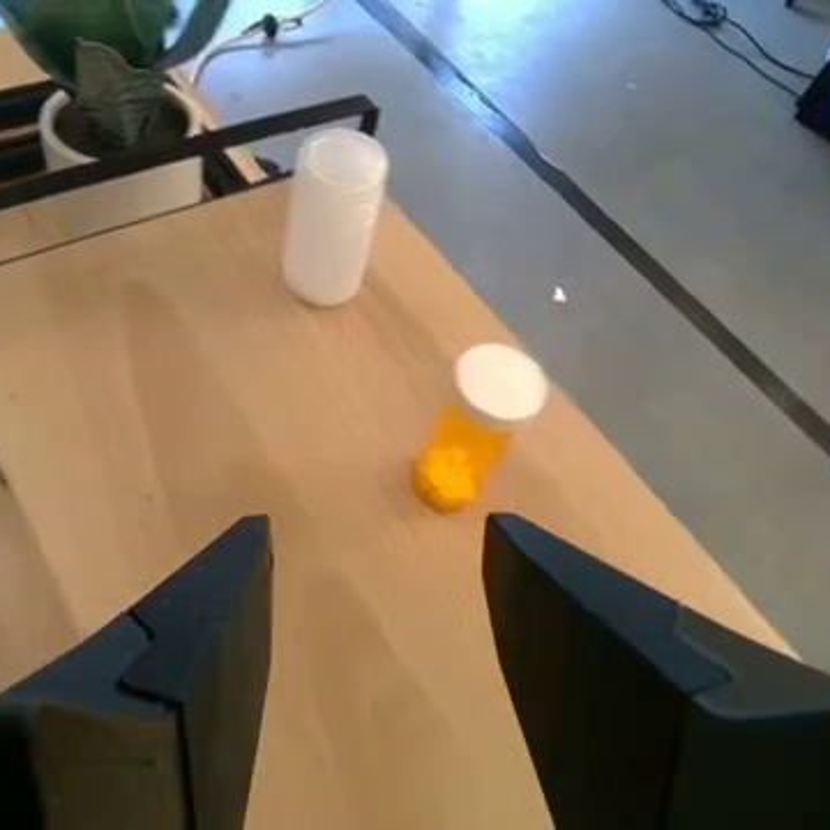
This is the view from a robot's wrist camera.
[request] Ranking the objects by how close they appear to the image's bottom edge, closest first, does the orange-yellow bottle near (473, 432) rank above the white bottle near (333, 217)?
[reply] yes
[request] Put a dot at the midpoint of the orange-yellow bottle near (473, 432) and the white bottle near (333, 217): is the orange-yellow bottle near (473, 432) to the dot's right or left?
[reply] right
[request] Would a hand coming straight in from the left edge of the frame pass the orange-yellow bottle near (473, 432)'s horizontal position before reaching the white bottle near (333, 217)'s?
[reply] no
